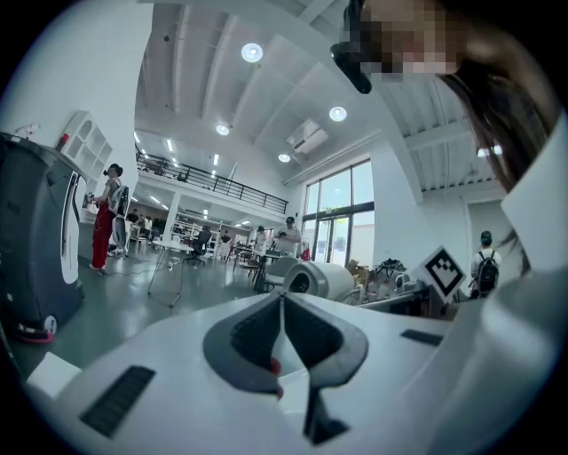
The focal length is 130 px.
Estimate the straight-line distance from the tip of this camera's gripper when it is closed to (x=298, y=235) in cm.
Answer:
270.3

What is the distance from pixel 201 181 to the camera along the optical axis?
5330 millimetres

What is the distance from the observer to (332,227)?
4893 millimetres

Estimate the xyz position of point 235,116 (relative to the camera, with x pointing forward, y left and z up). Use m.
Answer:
(4.406, 1.896, 4.522)

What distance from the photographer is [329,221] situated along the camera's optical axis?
5036 millimetres

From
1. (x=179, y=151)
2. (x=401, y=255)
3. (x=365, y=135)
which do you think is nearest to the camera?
(x=401, y=255)

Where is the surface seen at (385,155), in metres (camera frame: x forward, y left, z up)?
(3.109, -3.064, 2.115)

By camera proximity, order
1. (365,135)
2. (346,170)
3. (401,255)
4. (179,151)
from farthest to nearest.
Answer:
(179,151)
(346,170)
(365,135)
(401,255)

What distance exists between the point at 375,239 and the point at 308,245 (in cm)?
255.3

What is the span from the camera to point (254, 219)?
683.2 centimetres

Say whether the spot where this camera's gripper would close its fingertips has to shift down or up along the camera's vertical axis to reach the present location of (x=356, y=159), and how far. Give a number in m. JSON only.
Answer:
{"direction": "up", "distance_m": 2.442}

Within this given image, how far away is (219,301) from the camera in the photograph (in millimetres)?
1612

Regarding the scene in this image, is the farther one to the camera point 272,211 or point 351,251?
point 272,211

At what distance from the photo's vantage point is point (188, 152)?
551.3 cm

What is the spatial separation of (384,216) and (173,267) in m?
5.25

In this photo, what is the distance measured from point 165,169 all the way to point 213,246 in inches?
159.37

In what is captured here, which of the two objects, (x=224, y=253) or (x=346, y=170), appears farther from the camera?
(x=224, y=253)

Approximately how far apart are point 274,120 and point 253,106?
1.00m

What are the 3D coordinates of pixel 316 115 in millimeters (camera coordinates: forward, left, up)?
(3816, -1203, 3939)

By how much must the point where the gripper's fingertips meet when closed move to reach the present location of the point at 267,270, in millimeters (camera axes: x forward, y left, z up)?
(1529, 191, -494)

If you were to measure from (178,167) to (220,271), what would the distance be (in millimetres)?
5508

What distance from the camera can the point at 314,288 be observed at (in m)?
0.17

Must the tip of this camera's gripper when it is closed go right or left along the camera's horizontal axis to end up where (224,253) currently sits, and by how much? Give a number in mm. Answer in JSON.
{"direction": "left", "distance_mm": 2471}

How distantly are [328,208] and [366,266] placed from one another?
2.65 metres

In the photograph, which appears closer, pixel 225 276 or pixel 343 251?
pixel 225 276

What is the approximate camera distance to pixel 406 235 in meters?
2.50

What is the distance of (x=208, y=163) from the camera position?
6504mm
